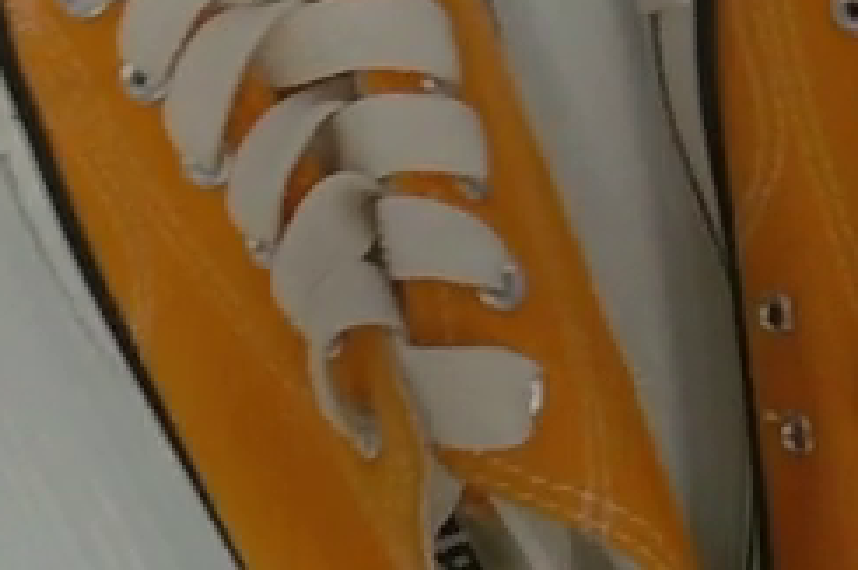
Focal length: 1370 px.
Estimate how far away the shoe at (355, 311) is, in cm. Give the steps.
Physical size ≈ 7.3 cm
Opposite edges: (145, 390), (568, 232)
Apparent size = sqrt((568 - 145)^2 + (390 - 232)^2) = 452 px
Depth = focal length * physical size / apparent size = 1370 * 7.3 / 452 = 22.1 cm
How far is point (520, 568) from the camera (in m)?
0.21
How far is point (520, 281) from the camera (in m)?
0.20
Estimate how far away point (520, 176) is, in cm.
20.2
